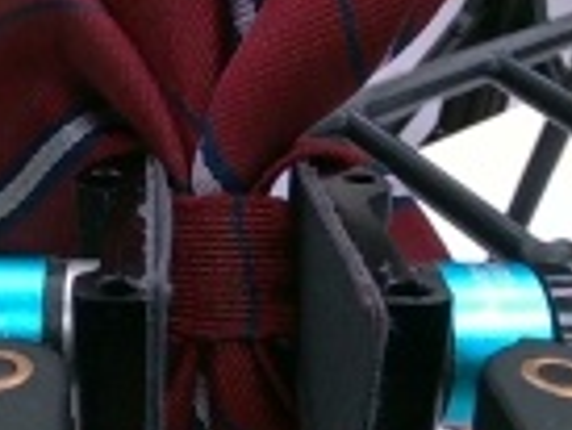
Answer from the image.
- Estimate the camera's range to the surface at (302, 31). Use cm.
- About 9.1 centimeters.
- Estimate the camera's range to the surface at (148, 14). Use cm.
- About 9.2 centimeters.
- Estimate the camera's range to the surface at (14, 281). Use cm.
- About 8.6 centimeters.
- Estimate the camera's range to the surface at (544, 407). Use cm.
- About 7.0 centimeters.
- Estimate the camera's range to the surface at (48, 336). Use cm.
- About 8.3 centimeters.
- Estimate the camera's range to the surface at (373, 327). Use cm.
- About 7.7 centimeters.
